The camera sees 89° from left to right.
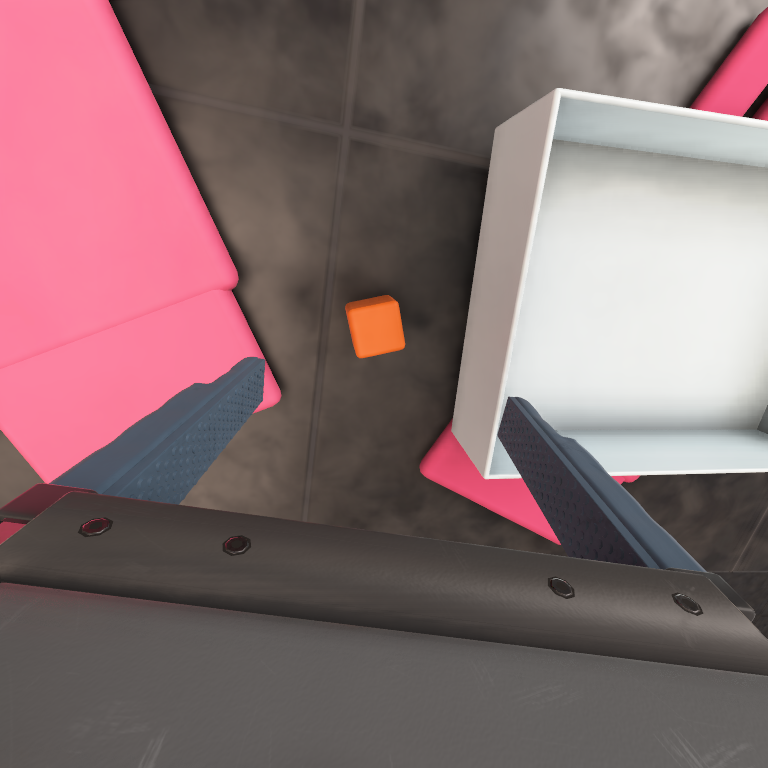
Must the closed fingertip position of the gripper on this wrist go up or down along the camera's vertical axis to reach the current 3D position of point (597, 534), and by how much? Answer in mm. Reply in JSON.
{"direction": "down", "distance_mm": 38}

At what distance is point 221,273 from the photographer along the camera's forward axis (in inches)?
10.60

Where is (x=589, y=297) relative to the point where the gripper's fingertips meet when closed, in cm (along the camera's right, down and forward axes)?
(16.4, -7.7, 10.2)

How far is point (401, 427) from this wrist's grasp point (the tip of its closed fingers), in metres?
0.15

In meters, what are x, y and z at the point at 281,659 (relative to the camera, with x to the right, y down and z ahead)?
(-0.013, 0.036, 0.050)

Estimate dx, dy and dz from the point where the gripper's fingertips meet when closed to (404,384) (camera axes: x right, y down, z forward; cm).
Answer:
(1.8, -0.7, 13.4)

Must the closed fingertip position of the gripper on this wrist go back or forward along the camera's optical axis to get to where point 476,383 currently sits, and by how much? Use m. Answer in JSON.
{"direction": "forward", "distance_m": 0.077}

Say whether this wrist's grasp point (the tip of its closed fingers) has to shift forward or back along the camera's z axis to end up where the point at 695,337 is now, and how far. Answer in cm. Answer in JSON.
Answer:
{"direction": "forward", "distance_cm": 13.0}

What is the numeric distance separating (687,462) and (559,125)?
10.57 inches

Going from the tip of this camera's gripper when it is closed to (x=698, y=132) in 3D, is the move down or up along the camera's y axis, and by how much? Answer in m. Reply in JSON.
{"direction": "up", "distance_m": 0.158}

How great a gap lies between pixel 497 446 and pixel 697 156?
10.07 inches

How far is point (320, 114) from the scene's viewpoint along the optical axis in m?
0.26

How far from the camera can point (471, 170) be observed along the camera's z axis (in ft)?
0.95

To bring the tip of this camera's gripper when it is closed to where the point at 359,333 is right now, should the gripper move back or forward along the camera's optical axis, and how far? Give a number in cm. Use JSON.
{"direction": "forward", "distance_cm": 7.3}

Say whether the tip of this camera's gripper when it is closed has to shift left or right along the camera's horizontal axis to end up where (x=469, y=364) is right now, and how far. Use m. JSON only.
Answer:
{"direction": "right", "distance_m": 0.066}

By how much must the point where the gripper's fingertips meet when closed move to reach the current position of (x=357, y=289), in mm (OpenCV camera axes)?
(-22, -83, 100)

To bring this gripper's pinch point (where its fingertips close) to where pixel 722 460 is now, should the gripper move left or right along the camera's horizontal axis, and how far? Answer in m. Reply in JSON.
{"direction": "right", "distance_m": 0.276}

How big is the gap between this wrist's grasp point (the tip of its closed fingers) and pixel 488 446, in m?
0.10

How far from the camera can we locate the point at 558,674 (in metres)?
0.05

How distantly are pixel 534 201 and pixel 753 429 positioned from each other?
363 mm
